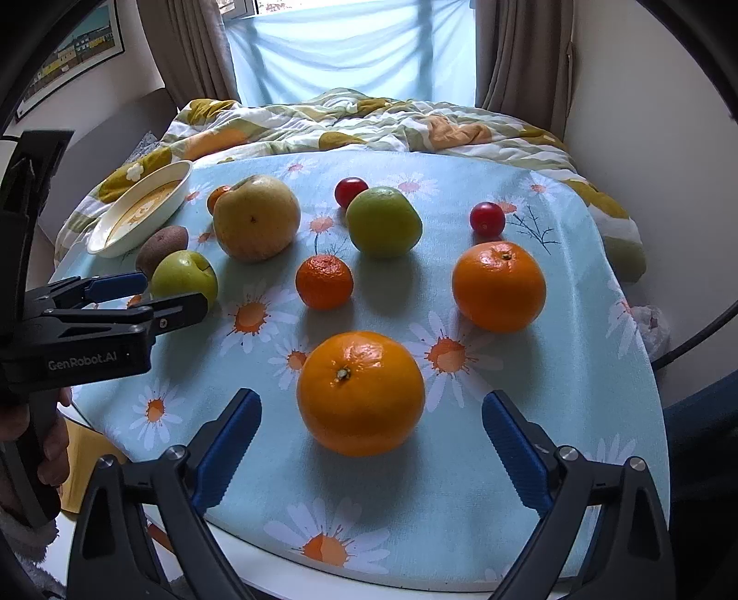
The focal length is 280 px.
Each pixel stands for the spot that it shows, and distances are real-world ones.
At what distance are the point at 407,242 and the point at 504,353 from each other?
0.10 m

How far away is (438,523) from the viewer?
0.11 meters

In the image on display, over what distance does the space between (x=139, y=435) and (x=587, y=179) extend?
129.4 centimetres

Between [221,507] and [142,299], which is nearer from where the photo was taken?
[221,507]

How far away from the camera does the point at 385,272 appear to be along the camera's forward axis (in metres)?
0.20

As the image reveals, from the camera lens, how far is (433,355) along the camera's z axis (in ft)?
0.54

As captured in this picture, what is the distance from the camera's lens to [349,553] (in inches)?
4.00

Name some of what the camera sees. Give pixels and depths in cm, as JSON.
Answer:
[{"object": "large orange", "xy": [360, 393], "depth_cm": 10.5}, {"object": "green apple", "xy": [185, 279], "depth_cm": 16.0}]

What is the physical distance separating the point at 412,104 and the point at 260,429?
3.760ft

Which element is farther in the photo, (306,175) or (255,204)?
(306,175)

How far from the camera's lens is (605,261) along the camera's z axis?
139 mm

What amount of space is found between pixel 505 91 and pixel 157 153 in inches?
57.66

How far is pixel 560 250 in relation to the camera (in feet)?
0.67

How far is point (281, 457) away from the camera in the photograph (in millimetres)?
134

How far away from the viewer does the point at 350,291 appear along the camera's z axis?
0.570 ft

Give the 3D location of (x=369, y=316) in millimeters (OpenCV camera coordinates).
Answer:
(0, 0, 182)

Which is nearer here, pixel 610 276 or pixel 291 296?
pixel 610 276

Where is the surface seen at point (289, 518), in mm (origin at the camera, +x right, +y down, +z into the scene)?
(-41, 104, 114)
